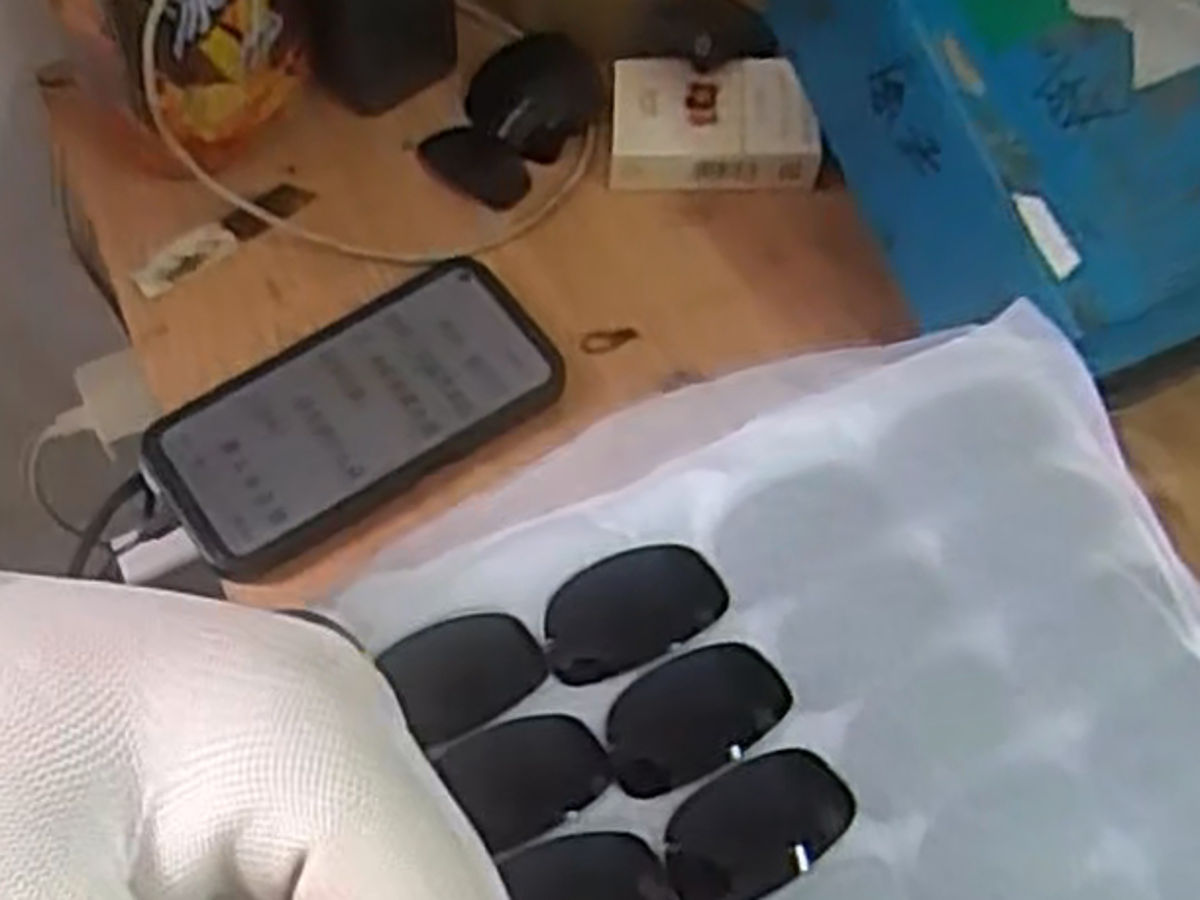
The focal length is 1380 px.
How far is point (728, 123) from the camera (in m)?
0.587
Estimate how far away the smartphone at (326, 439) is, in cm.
55.7
